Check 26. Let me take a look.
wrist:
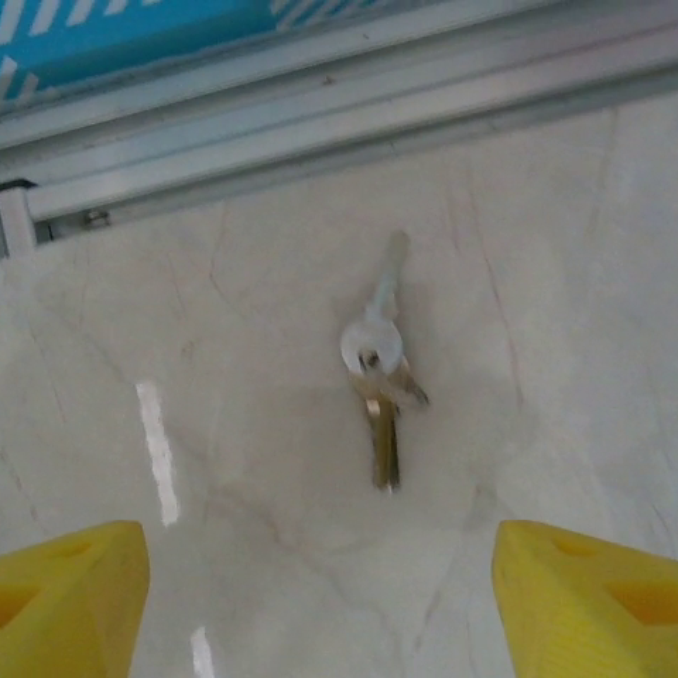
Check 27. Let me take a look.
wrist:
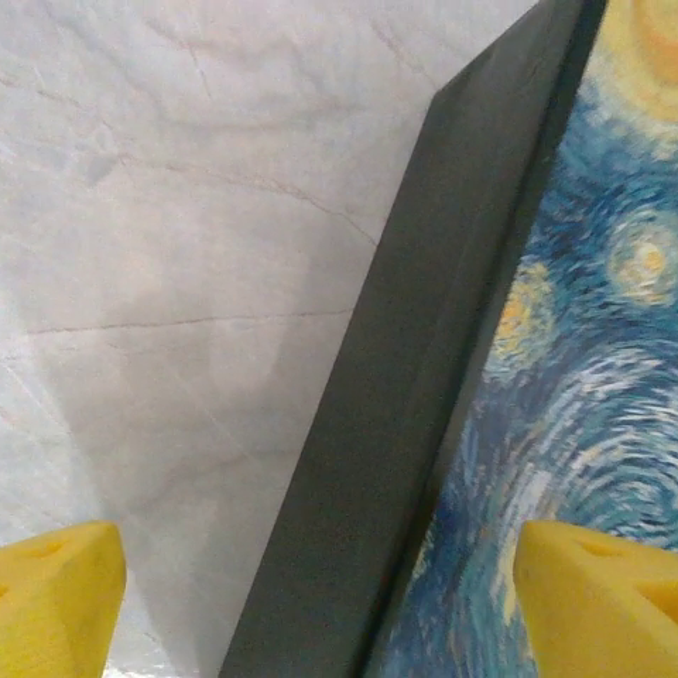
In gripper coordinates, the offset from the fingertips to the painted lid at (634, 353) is 2.5 in right, 0.8 in up and 1.2 in forward.
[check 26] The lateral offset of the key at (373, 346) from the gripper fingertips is 0.6 in right.
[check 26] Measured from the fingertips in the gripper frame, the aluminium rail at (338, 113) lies 0.2 in right, 2.4 in up and 4.2 in forward.
